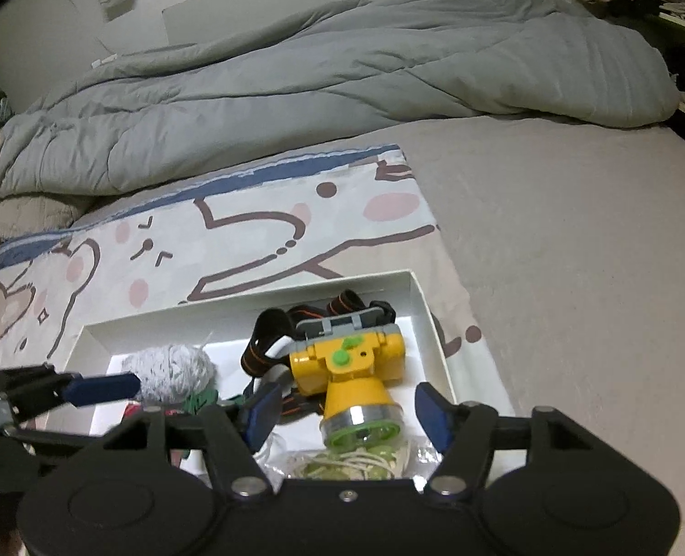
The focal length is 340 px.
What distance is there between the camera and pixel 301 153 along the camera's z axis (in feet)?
1.750

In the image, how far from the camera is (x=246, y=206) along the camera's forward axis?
0.409m

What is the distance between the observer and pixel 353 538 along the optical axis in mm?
41

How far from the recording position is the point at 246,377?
0.249 meters

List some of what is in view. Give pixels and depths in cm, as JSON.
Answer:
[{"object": "rumpled grey duvet", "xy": [344, 71], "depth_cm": 52.7}, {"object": "grey yarn ball", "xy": [171, 371], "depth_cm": 22.1}, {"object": "white shallow box", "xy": [248, 308], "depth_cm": 25.9}, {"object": "yellow headlamp", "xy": [348, 367], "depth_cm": 18.8}]

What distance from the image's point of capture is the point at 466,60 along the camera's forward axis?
512mm

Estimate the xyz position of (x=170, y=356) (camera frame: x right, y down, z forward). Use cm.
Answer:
(-13.1, 5.7, 22.8)

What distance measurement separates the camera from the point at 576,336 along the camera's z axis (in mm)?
236

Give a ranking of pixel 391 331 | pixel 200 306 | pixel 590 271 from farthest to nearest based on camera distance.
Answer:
pixel 590 271 → pixel 200 306 → pixel 391 331

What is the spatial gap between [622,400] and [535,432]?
0.708ft

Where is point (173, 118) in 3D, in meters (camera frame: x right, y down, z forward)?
(-0.334, -0.323, 0.559)

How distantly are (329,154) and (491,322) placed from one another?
0.357 m

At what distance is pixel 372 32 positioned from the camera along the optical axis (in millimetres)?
560

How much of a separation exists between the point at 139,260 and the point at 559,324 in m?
0.475

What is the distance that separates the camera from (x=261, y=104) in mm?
543

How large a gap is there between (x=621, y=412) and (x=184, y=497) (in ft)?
0.931

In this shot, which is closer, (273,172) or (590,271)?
(590,271)

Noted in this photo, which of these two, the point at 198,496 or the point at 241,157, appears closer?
the point at 198,496
